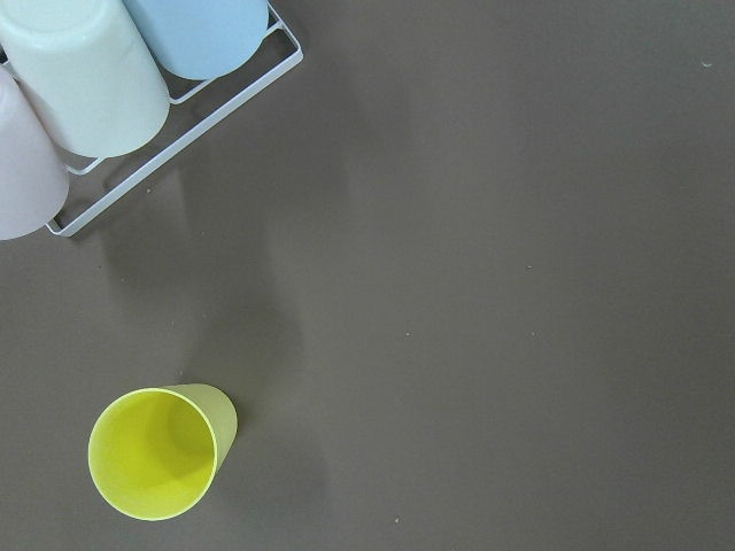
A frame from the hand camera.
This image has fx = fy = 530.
- Distance of pixel (523, 147) from camera < 200 mm?
- Nope
- How much distance lies between pixel (523, 147) and the yellow cup near (155, 454), point to point? Roughly is fine.
- 336 mm
- What's the camera's distance to the yellow cup near (155, 454)? Roughly is fine.
- 358 mm
